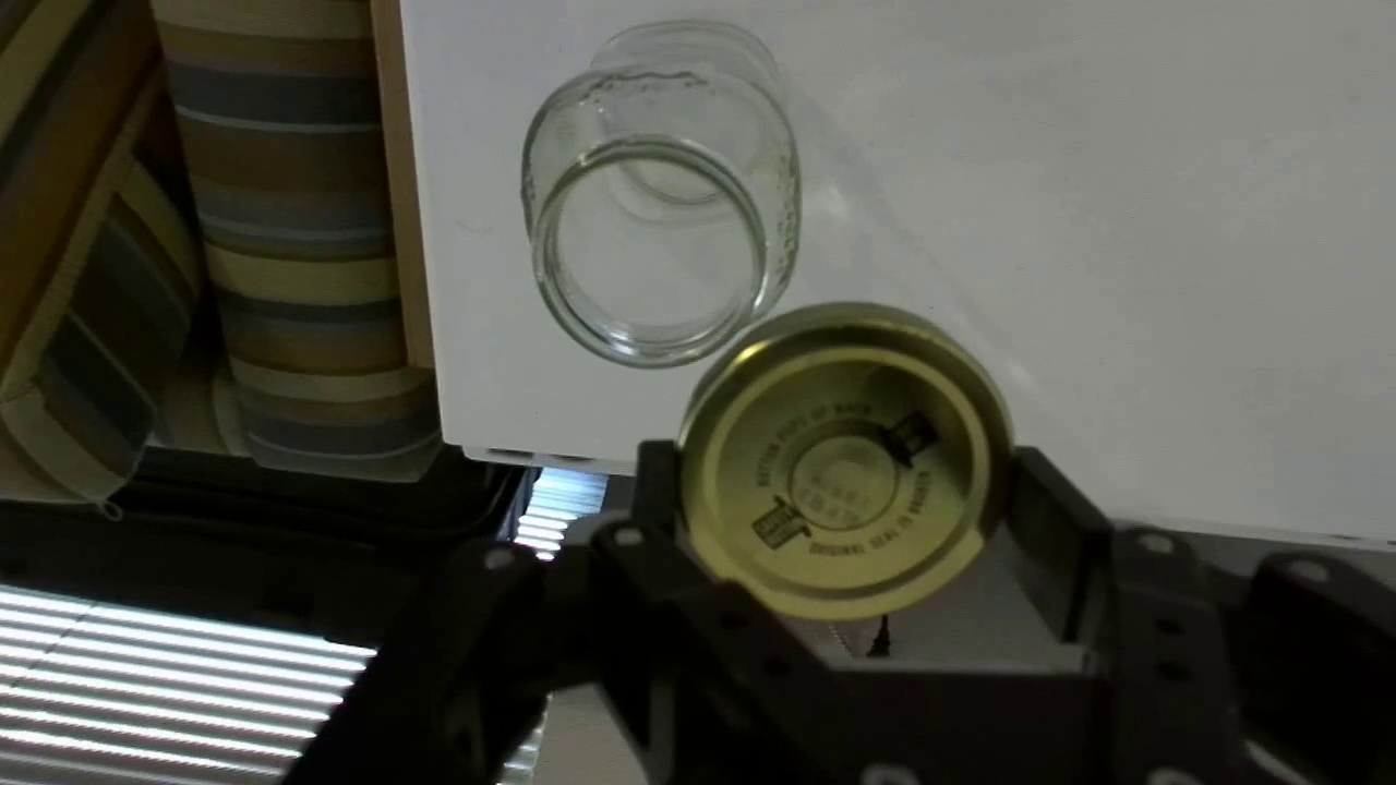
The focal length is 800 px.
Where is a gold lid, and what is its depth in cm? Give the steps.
Pixel: (844, 556)
Edges: (686, 442), (997, 491)
Size in pixels = √((997 − 686)² + (491 − 442)²) = 315 px
True size ≈ 6.2 cm
Depth = focal length × true size / size in pixels = 800 × 6.2 / 315 = 15.7 cm
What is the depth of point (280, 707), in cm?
77.8
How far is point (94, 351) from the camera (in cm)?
39.6
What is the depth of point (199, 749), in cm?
74.5
